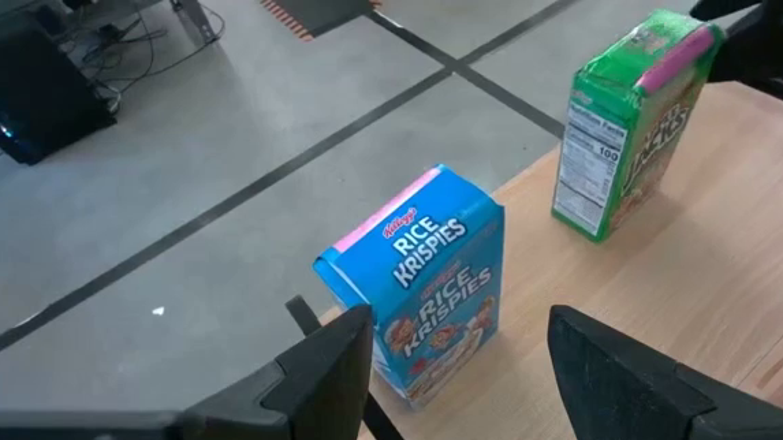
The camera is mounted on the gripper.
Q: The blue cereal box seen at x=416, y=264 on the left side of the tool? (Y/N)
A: Y
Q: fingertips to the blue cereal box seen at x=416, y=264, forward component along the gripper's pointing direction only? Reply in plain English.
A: Something like 57mm.
